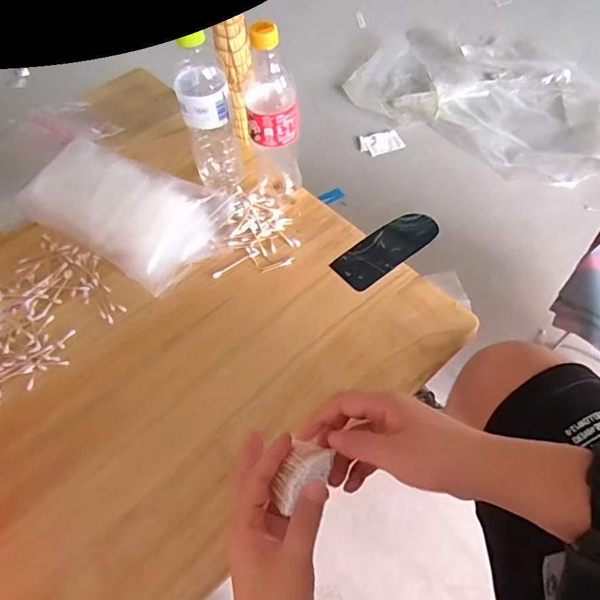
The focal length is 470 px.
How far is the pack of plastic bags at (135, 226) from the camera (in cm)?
64.5
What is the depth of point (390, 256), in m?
0.629
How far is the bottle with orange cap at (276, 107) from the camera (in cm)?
59.2
